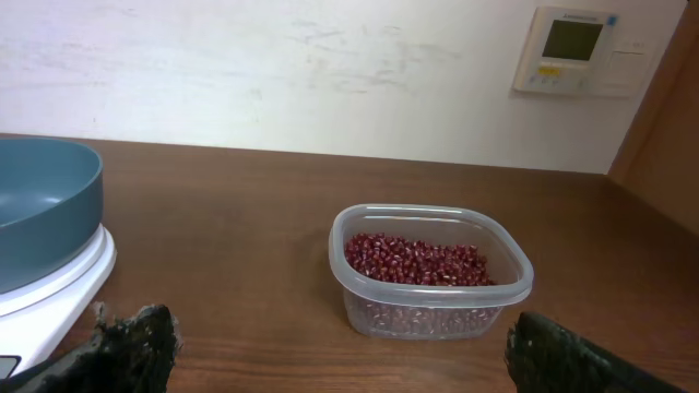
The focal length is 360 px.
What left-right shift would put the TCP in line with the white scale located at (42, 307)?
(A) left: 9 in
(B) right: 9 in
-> (A) left: 9 in
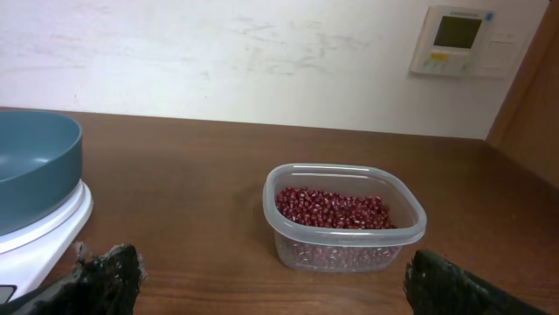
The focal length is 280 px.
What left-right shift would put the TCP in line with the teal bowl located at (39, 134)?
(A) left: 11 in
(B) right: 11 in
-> (A) left: 11 in
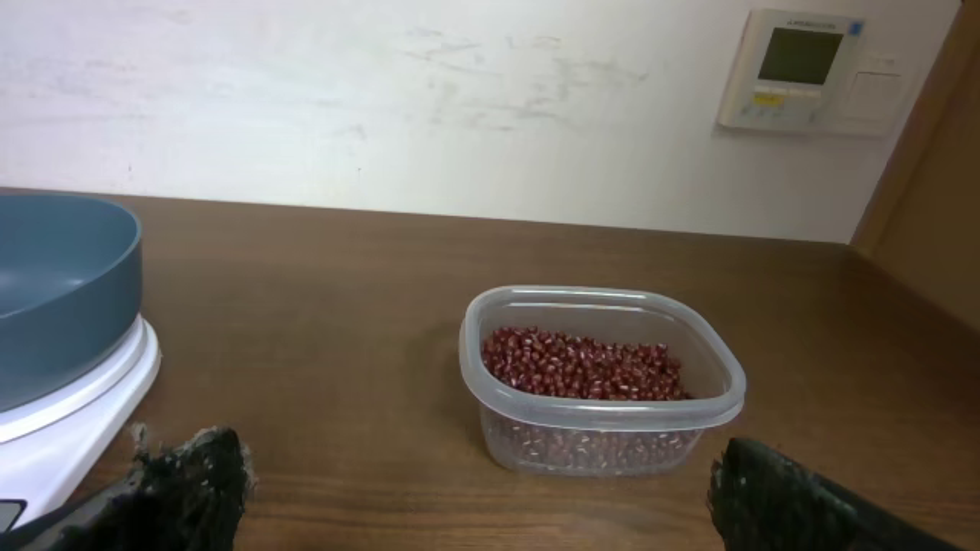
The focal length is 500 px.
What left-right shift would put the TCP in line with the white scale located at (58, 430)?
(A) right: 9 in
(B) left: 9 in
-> (B) left: 9 in
